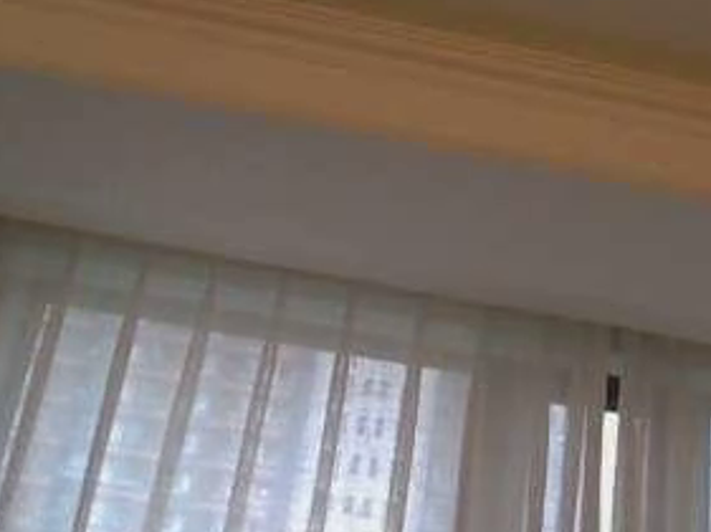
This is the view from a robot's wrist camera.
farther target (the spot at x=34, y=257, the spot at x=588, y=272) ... The spot at x=34, y=257.
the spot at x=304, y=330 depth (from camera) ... 264 cm.
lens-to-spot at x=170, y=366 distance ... 257 cm.
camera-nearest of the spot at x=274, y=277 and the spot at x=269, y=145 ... The spot at x=269, y=145.
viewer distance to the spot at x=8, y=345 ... 257 cm.
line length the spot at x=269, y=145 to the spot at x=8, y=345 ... 101 cm.
